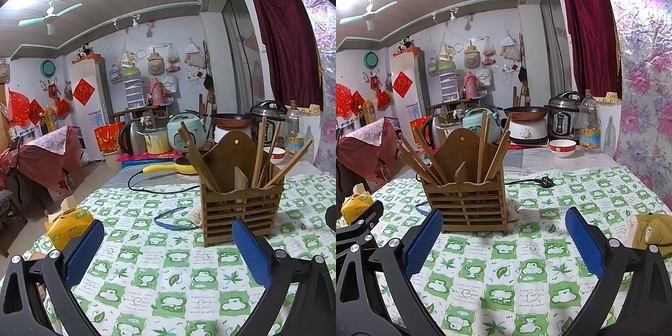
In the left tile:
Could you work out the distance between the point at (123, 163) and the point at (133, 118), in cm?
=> 129.3 cm
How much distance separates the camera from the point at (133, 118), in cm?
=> 207.8 cm
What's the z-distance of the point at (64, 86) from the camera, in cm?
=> 217.4 cm
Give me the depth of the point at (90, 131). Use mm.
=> 2292 mm
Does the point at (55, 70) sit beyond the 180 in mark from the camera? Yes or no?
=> no
